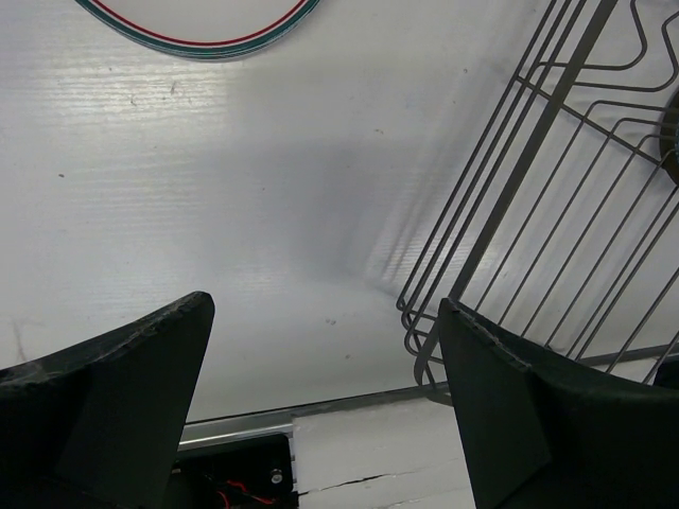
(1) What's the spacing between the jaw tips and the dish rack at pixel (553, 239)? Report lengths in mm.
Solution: ~299 mm.
